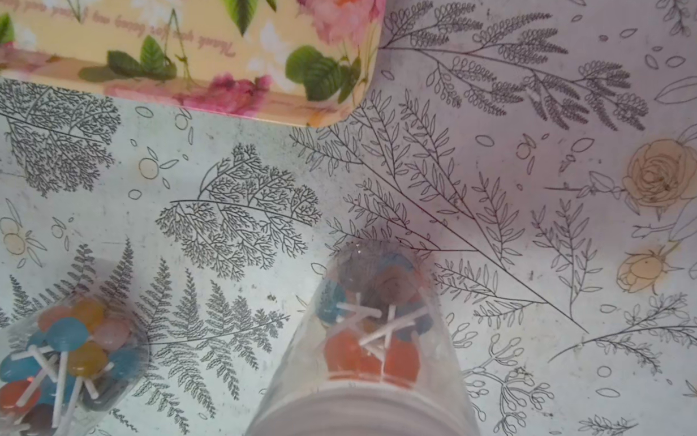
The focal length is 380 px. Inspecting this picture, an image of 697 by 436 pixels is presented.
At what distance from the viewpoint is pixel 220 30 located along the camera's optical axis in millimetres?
161

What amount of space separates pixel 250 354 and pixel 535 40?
0.18 metres

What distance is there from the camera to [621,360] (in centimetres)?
17.2

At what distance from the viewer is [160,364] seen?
0.646 feet

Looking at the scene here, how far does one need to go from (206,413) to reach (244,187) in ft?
0.38

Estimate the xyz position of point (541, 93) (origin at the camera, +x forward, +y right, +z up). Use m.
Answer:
(0.155, 0.079, 0.046)

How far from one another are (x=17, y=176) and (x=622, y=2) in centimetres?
26.9

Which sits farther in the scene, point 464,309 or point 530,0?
point 464,309

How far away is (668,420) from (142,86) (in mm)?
279

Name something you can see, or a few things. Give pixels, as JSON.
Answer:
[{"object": "jar", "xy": [342, 418]}]

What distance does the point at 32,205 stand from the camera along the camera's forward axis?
18.8cm

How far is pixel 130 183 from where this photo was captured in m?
0.18

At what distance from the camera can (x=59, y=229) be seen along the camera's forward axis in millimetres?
189

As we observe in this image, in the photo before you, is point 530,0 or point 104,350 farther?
point 104,350

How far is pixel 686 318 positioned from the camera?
0.542 ft

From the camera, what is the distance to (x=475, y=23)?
15.4 cm

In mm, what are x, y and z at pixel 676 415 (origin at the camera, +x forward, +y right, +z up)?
(174, 162, -91)
